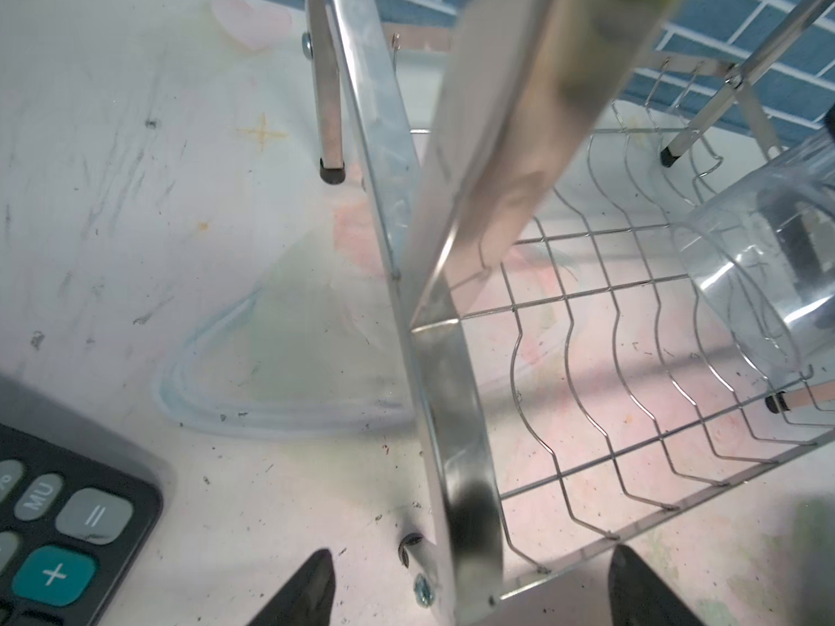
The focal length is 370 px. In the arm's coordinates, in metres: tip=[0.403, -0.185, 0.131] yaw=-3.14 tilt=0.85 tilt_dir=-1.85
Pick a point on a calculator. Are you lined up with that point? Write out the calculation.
Calculator: at (51, 518)
Where the gripper would land if lowered vertically: (465, 564)
Error right in the picture ≈ -0.143 m
Error up in the picture ≈ 0.008 m
Picture right, in the arm's axes = (cos(yaw), sin(yaw)) = (cos(-3.14), sin(-3.14)) = (-1.000, -0.002)
Picture up, in the arm's axes = (-sin(yaw), cos(yaw)) = (0.002, -1.000)
Move = error right × picture right + error up × picture up = -0.143 × (-1.000, -0.002) + 0.008 × (0.002, -1.000) = (0.143, -0.008) m
Goal = tip + move = (0.403, -0.185) + (0.143, -0.008) = (0.546, -0.193) m
Distance to move = √(0.143² + (-0.008)²) = 0.143 m
Lined up (within 0.02 m)? 0.143 ≥ 0.02, so no
